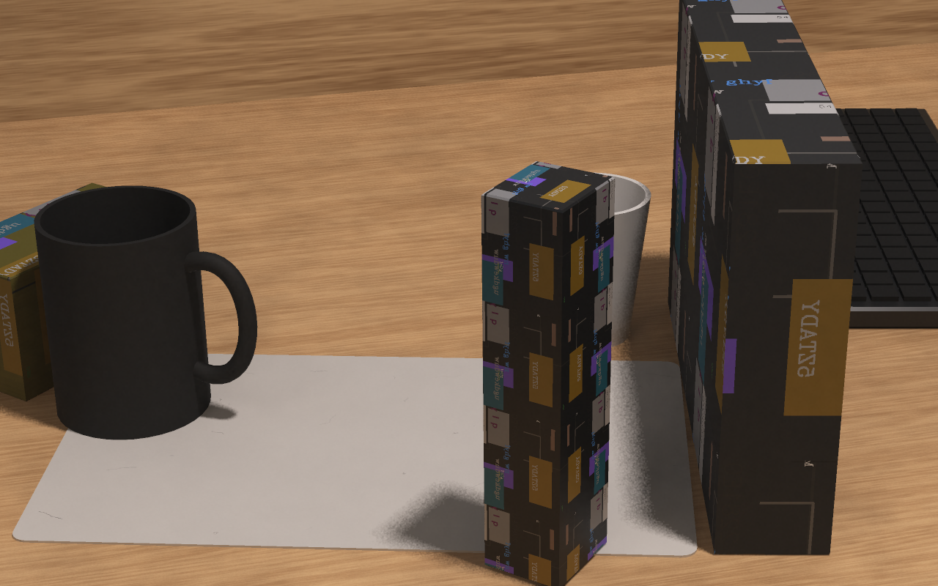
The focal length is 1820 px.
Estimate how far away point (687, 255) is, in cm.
98.5
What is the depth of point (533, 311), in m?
0.776
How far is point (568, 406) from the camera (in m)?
0.794
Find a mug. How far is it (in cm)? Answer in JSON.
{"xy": [133, 311], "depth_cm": 93.0}
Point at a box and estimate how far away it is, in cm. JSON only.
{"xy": [547, 369], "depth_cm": 78.4}
